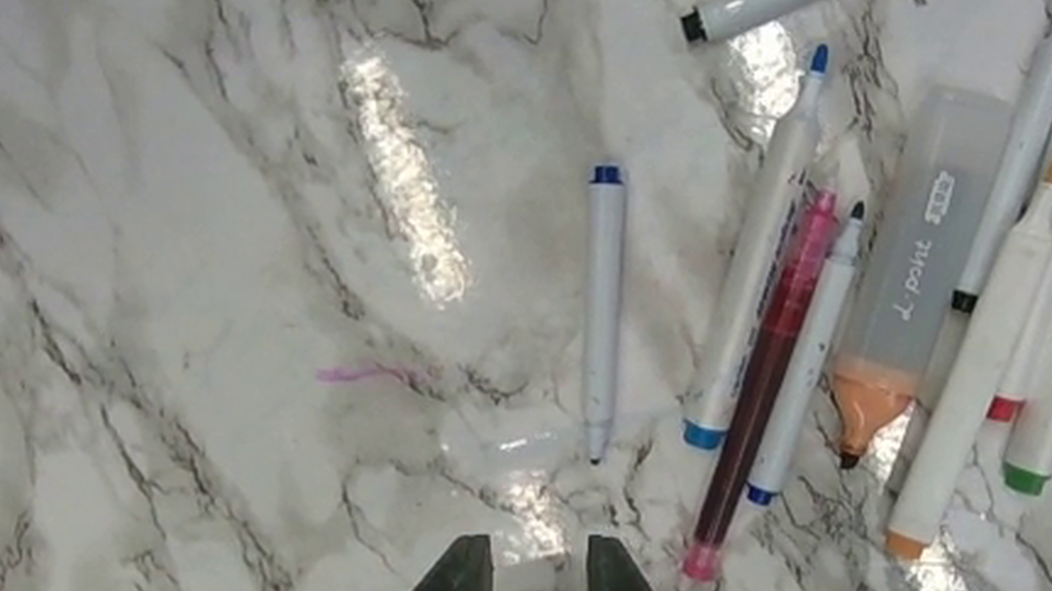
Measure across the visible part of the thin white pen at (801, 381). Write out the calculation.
Physical size ≈ 8.7 cm
Opposite edges: (758, 504), (863, 207)
Size in the image = sqrt((863 - 758)^2 + (504 - 207)^2) = 315 px
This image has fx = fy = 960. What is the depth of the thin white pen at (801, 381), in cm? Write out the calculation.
Depth = focal length * physical size / size in the image = 960 * 8.7 / 315 = 26.5 cm
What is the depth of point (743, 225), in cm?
26.2
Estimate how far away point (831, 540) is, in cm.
28.2
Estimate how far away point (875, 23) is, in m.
0.252
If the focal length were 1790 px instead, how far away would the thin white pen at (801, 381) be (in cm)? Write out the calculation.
Depth = focal length * physical size / size in the image = 1790 * 8.7 / 315 = 49.4 cm
